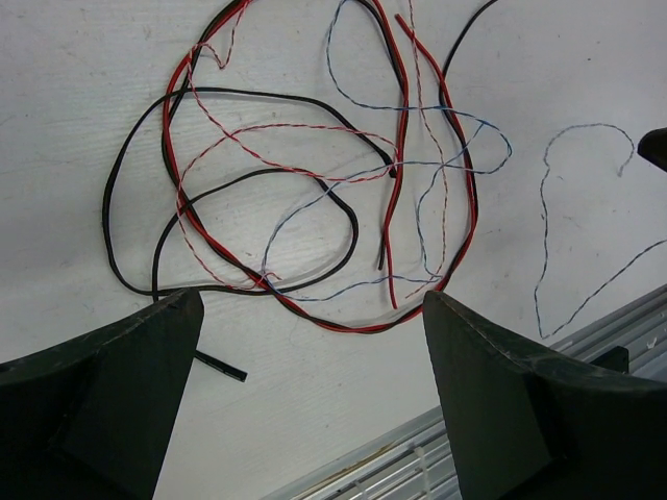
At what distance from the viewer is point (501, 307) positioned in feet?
1.370

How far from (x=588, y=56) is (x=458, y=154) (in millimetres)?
196

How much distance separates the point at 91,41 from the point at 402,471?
430mm

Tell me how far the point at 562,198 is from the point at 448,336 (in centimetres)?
38.6

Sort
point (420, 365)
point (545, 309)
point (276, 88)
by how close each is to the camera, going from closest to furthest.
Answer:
point (276, 88) → point (420, 365) → point (545, 309)

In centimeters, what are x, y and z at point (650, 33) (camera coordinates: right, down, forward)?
(35.9, -24.3, 44.9)

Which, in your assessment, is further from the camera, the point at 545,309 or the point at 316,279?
the point at 545,309

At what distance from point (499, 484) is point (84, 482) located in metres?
0.086

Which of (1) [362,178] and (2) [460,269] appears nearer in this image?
(1) [362,178]

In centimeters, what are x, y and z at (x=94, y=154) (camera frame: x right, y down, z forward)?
(-13.8, -5.9, 24.1)

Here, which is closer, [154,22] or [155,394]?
[155,394]

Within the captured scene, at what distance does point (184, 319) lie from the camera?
135 mm

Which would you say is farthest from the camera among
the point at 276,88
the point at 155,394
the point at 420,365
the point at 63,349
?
the point at 420,365

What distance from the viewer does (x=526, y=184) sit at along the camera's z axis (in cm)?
40.4

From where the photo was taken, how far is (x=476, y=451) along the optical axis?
0.320ft

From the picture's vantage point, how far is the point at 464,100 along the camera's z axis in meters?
0.354

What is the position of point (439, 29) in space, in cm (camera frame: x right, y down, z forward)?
(9.3, -18.3, 33.1)

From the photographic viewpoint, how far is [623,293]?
1.678ft

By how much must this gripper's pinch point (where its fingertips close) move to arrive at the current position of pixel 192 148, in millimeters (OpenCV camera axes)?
(-81, -85, 115)

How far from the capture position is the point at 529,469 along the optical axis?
0.072 metres

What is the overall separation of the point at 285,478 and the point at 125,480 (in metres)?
0.277

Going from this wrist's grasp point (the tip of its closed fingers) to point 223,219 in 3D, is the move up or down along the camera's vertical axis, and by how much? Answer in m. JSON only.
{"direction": "up", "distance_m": 0.041}

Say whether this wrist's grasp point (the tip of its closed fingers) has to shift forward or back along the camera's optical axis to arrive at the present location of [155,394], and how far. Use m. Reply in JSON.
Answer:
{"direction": "back", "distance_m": 0.037}

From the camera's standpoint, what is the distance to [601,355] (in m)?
0.514

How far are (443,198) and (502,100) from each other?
0.110 meters

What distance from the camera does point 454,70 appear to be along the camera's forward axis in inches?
13.55

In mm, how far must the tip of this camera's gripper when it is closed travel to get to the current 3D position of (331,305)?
182
